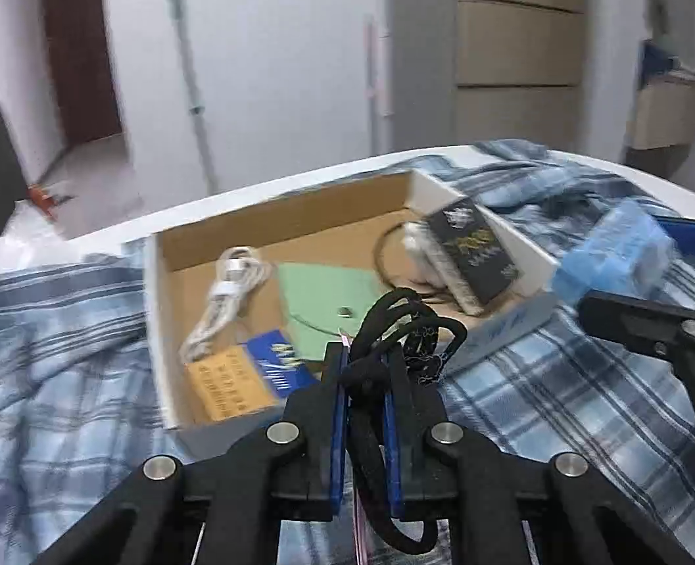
farthest of the open cardboard box seen at [156, 304] and the surface at [645, 68]:
The surface at [645, 68]
farthest of the blue-and-orange card seen at [250, 374] and the surface at [436, 454]:
The blue-and-orange card seen at [250, 374]
farthest of the surface at [164, 64] and the surface at [83, 269]:
The surface at [164, 64]
farthest of the surface at [189, 341] and the surface at [325, 546]:
The surface at [189, 341]
the surface at [208, 273] range from camera:
30.8 cm
